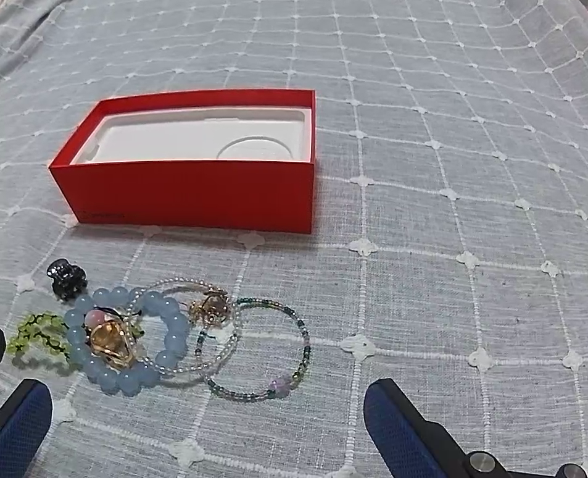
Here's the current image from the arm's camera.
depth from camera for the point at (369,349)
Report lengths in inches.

Depth: 7.5 inches.

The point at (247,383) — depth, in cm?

The camera is 17.5 centimetres from the point at (247,383).

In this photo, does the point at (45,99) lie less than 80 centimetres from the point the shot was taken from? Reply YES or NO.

YES

